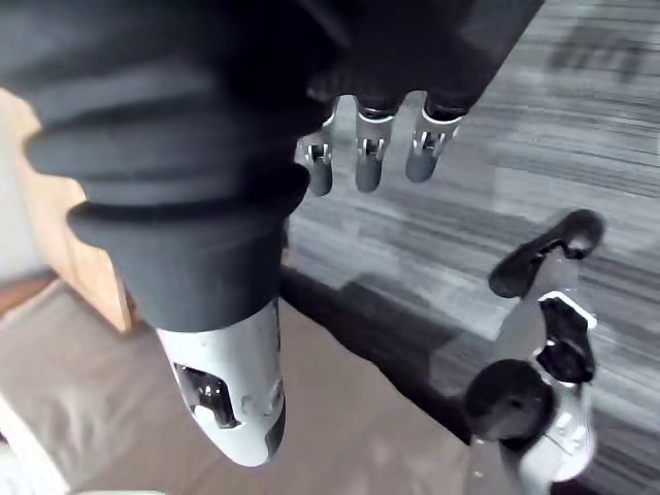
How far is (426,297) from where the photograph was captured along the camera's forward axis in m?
0.68

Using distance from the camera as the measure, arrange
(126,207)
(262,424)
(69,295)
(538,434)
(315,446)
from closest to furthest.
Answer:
1. (126,207)
2. (262,424)
3. (538,434)
4. (315,446)
5. (69,295)

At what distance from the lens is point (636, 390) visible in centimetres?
51.4

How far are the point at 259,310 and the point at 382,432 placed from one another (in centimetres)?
52.2

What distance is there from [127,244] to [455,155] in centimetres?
62.0

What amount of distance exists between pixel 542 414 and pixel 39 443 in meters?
0.66

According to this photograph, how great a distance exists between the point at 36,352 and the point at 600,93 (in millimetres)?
1021

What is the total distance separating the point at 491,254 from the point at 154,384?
655 millimetres

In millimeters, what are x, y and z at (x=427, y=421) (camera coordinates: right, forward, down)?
(188, 551, 287)

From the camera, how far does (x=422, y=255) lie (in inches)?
26.05

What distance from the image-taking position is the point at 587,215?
48.3cm

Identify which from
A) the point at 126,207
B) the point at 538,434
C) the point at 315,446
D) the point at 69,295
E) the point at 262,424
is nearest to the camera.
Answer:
the point at 126,207

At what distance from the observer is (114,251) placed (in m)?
0.06

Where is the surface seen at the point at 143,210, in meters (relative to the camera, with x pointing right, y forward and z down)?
(-0.030, 0.053, -0.008)

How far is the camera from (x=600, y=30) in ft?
1.39

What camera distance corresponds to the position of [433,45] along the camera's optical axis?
0.06 metres

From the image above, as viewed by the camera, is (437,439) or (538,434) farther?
(437,439)

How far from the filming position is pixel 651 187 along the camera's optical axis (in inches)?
17.44

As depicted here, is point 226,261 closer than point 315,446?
Yes

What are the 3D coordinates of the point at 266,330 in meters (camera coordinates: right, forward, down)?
(-0.013, 0.076, 0.017)

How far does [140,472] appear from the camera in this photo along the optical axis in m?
0.44

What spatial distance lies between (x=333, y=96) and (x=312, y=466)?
50.1 centimetres
